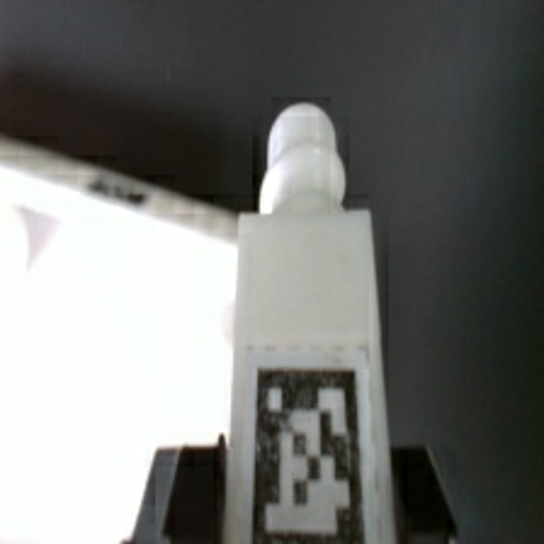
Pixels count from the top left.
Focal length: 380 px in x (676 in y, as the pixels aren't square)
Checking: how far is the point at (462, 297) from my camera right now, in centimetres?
roughly 19.3 centimetres

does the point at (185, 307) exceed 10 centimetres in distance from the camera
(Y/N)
Y

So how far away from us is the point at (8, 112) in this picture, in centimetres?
roughly 17.1 centimetres

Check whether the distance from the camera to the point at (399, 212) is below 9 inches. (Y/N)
Y

